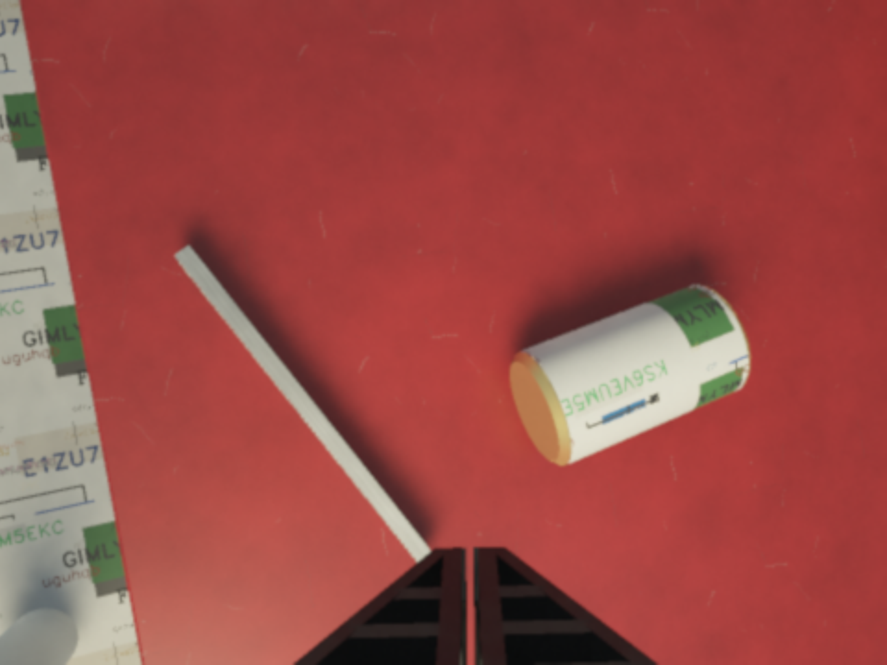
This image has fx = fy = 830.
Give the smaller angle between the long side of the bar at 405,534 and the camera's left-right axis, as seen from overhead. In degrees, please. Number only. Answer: 52
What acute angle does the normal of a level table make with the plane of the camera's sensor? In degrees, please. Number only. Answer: 77
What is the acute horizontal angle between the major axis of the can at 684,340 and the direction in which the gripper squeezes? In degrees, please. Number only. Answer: 20
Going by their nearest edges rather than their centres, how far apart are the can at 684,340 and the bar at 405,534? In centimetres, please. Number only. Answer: 8
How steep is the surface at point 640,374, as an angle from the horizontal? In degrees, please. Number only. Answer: 1
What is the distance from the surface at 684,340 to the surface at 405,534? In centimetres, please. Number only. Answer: 18
